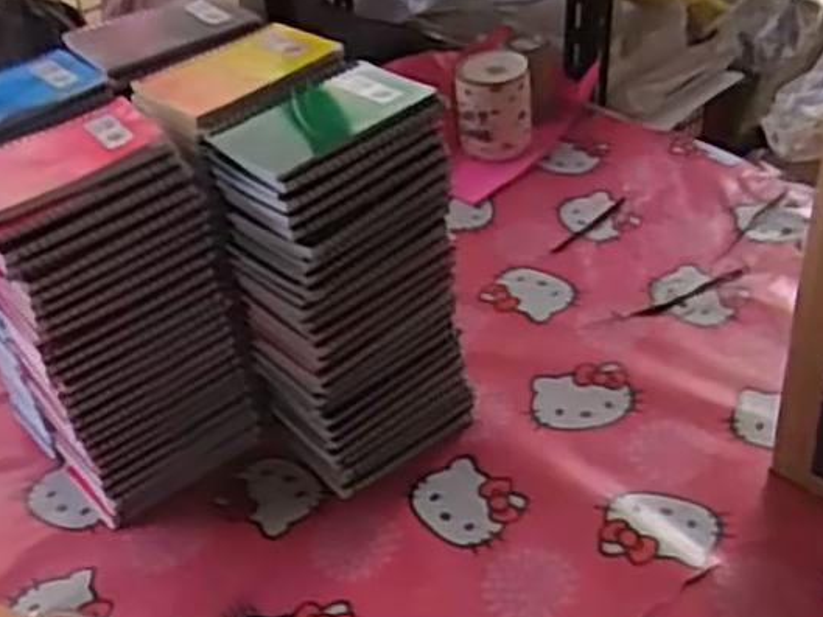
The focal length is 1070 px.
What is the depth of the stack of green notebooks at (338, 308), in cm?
77.7
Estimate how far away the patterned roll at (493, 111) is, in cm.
117.2
